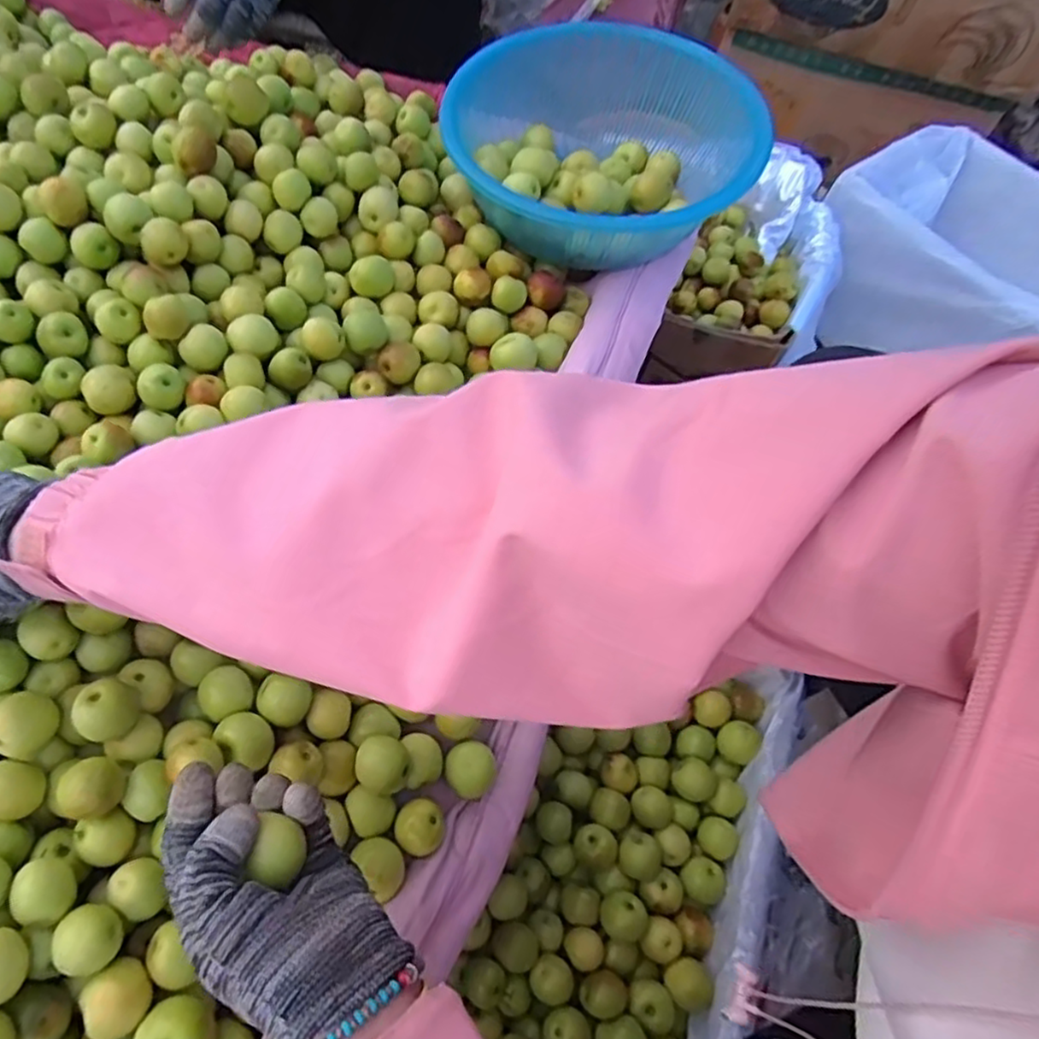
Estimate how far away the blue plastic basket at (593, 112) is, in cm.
61.5
